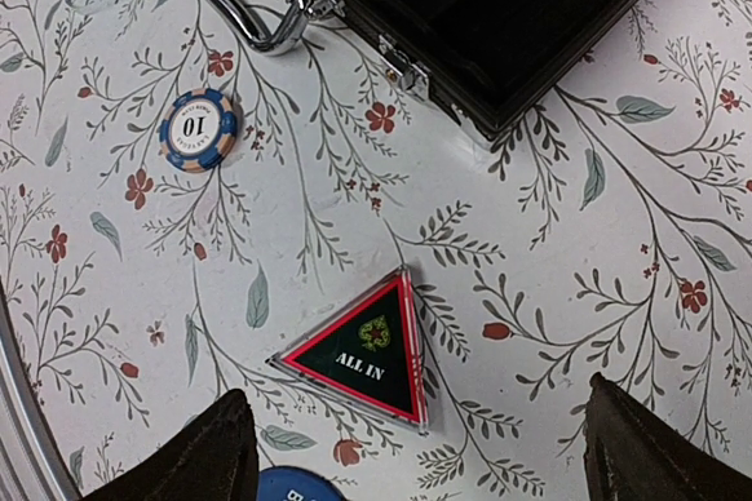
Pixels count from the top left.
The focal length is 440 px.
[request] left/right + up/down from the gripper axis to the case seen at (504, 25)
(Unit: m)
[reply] Move 0.037 meters right and 0.075 meters up.
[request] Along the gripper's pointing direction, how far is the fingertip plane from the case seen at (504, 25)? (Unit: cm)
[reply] Around 12.6 centimeters forward.
